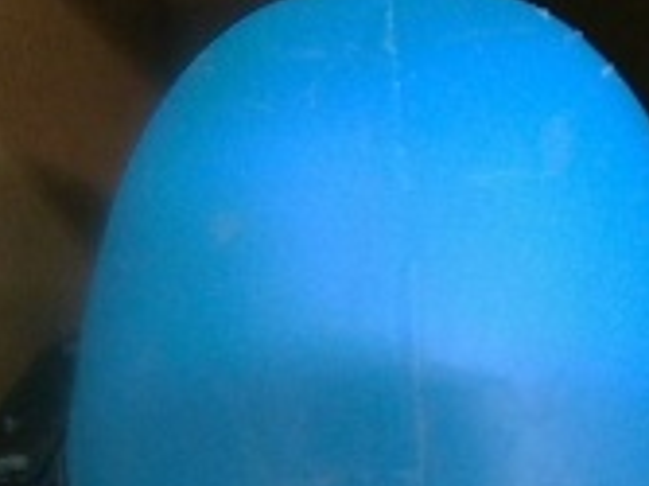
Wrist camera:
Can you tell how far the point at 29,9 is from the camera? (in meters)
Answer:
0.122 meters
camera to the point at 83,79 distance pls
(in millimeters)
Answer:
141 millimeters
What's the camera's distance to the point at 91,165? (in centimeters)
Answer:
13.6 centimeters
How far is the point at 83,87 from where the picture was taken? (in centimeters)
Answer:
14.0 centimeters
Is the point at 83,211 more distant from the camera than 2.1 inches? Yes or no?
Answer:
yes
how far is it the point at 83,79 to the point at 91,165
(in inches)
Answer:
0.6 inches
